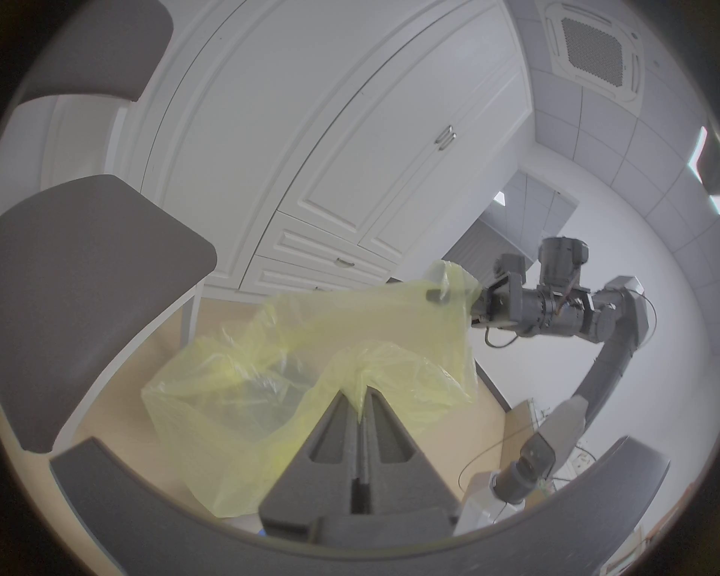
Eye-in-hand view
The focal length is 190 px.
Input: Range to pixel 414,267, in cm?
Output: 245.7
Input: How far is pixel 414,267 from pixel 331,152, in cm?
Output: 210.1
Input: Camera distance of pixel 269,162, in cm?
Output: 45.1
Input: Pixel 350,261 vs pixel 258,242, which is nearer the lens?
Output: pixel 258,242
Input: Depth of pixel 411,219 from the viewer, in cm?
Output: 91.9
Input: Which is nearer in depth, pixel 331,152 or pixel 387,266?
Output: pixel 331,152
Input: distance pixel 387,266 and pixel 258,242
[cm]
Output: 70.6
